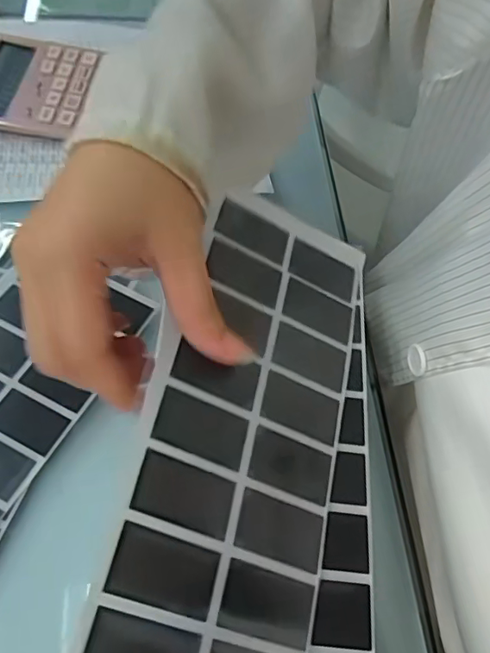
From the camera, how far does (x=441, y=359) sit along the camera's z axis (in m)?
0.266

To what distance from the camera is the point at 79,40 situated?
0.482 m

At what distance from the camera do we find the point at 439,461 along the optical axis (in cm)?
27.5

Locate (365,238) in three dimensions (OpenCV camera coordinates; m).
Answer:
(0.192, -0.137, 0.878)

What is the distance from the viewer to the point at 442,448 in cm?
26.9

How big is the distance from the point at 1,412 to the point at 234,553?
0.541 ft

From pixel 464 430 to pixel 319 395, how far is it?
0.228 feet

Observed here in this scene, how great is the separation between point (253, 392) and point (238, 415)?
0.56 inches

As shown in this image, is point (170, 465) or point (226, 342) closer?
point (170, 465)

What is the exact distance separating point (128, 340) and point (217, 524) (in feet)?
0.317

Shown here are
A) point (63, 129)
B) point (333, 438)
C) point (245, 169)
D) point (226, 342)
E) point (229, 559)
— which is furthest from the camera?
point (63, 129)

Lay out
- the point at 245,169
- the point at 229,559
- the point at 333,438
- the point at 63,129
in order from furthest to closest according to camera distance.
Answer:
the point at 63,129, the point at 245,169, the point at 333,438, the point at 229,559

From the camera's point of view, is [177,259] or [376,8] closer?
[177,259]

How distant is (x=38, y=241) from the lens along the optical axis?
201 mm

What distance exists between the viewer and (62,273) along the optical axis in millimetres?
199

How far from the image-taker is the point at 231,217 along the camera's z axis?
28.3 centimetres

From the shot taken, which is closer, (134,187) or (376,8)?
(134,187)

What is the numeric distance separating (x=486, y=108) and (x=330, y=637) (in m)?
0.273

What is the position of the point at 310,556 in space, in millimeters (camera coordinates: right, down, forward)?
(28, 98, 222)

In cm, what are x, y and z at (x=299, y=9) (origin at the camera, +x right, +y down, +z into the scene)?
(2.5, -14.7, 26.3)

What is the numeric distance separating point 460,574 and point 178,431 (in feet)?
0.518

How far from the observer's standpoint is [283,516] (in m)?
0.224

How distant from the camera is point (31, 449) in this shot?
0.942 ft
